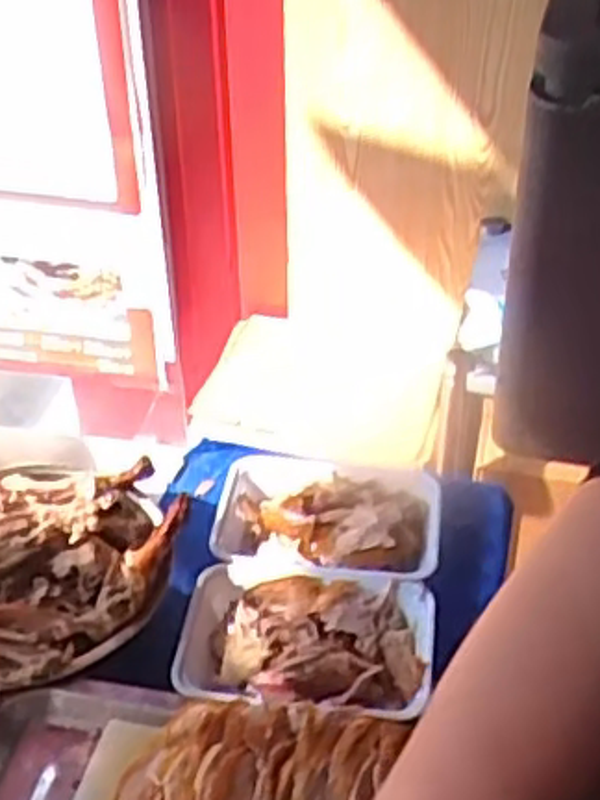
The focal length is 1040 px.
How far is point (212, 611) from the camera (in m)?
0.695
